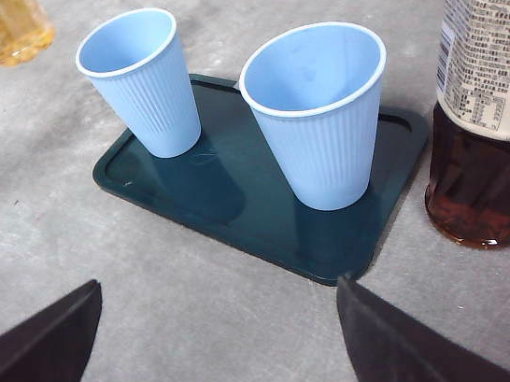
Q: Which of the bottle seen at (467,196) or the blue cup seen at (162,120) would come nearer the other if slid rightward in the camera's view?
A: the blue cup
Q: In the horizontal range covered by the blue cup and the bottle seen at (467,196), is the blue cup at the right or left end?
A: left
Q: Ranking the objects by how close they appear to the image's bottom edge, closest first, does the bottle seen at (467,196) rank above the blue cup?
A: yes
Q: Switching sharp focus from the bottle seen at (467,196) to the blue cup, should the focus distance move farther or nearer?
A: farther
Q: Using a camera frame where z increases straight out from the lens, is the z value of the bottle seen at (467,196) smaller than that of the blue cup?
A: yes
